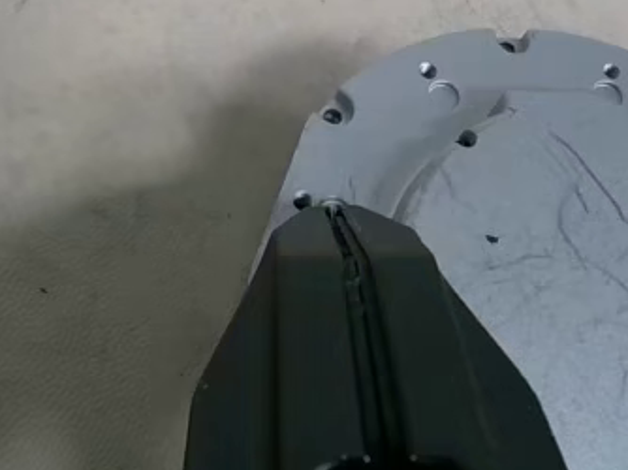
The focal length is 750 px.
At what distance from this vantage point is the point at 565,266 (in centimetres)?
10.6

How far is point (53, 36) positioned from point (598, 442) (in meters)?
0.108

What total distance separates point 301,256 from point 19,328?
0.182 ft

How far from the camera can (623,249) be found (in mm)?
106

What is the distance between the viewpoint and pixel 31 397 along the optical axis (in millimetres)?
107

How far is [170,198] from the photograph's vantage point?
0.129 m

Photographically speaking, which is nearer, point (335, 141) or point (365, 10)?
point (335, 141)

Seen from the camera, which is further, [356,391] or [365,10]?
[365,10]

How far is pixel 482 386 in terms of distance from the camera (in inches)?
2.59

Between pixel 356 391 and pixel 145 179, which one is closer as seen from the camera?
pixel 356 391

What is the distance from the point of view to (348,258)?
3.00 inches

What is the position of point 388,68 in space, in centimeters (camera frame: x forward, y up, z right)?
(12.2, 2.8, 1.2)

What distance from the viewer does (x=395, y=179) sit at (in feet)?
0.352

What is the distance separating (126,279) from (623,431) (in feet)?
0.245

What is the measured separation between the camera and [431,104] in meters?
0.115

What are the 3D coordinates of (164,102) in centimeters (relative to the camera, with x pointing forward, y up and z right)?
(13.6, 2.5, -2.8)

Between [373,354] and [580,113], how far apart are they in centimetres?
6.4
